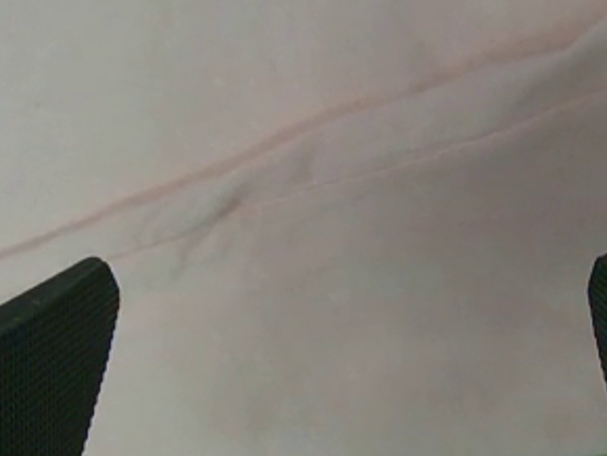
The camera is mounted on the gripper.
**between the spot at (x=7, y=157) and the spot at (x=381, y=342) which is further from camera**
spot at (x=7, y=157)

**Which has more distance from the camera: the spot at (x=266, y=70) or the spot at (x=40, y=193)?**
spot at (x=40, y=193)

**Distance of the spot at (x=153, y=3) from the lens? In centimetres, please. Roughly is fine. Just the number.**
22

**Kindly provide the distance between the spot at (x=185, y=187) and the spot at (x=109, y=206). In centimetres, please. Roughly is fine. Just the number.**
3

